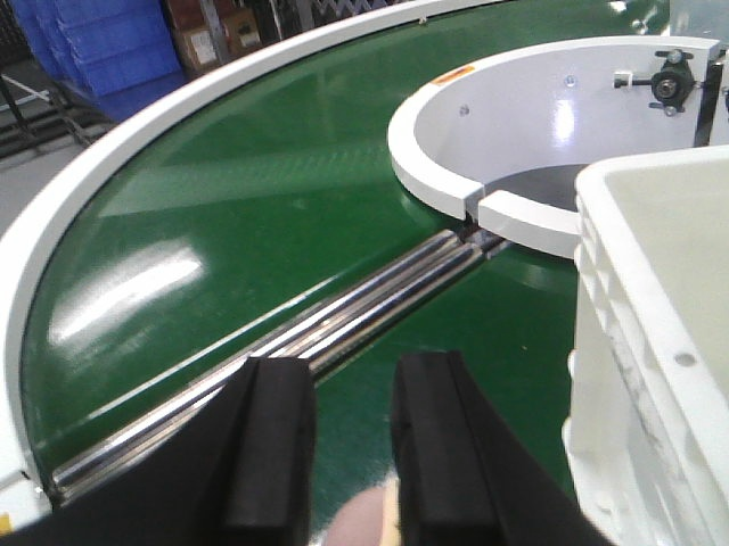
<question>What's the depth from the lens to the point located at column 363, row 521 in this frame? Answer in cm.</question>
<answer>32.6 cm or so.</answer>
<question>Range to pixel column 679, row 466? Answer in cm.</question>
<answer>19.4 cm or so.</answer>
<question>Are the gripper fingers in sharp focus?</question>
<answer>No, the gripper fingers are blurry.</answer>
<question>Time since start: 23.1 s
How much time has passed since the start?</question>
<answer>23.1 s</answer>
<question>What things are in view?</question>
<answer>A shiny green surface with white rims, metal strips, a white bin, blue crates, a brown box and dark gripper fingers are in view.</answer>
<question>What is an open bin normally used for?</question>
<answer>It is normally used for holding or storing items.</answer>
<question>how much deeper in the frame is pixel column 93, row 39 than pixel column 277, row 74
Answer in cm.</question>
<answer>My estimate is 124.9 cm.</answer>
